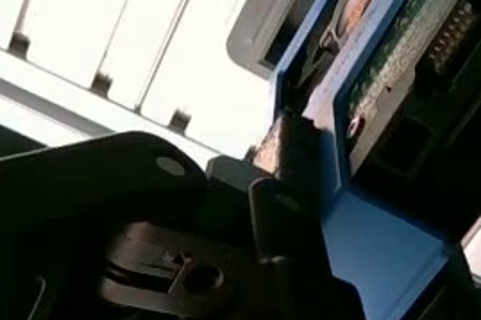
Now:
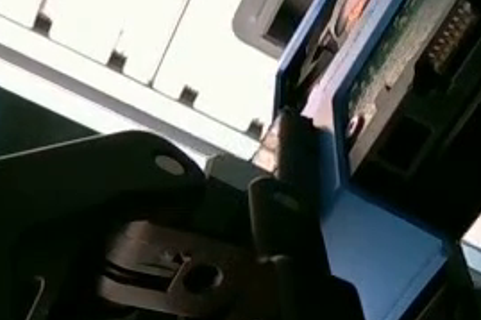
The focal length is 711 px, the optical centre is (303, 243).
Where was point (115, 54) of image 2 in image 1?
[99, 77]
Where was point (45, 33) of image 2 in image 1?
[22, 54]
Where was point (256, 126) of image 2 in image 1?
[253, 154]
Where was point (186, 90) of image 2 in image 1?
[177, 115]
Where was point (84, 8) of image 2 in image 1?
[65, 25]
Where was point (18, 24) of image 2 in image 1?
out of view
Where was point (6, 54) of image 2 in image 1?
out of view
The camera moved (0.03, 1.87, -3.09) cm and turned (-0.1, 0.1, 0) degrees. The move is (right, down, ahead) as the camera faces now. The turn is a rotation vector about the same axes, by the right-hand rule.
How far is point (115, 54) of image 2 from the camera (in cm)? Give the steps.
In image 1: (99, 77)
Lens distortion: small
Corrected for the turn = (99, 77) rotated by (0.1, -0.1, 0) degrees = (98, 76)
Parallax in y = 76 - 54 = 22 px
Pixels from centre = 76 - 243 = -167 px
Depth = (focal length * move down - pixels from centre * move ahead) / parallax = (711 * 1.87 - (-167) * (-3.09)) / 22 = (1329.57 - 516.03) / 22 = 813.54 / 22 = 37.0 cm
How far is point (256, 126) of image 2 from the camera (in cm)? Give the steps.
In image 1: (253, 154)
Lens distortion: small
Corrected for the turn = (253, 154) rotated by (0.1, -0.1, 0) degrees = (252, 153)
Parallax in y = 153 - 126 = 27 px
Pixels from centre = 153 - 243 = -90 px
Depth = (focal length * move down - pixels from centre * move ahead) / parallax = (711 * 1.87 - (-90) * (-3.09)) / 27 = (1329.57 - 278.1) / 27 = 1051.47 / 27 = 38.9 cm
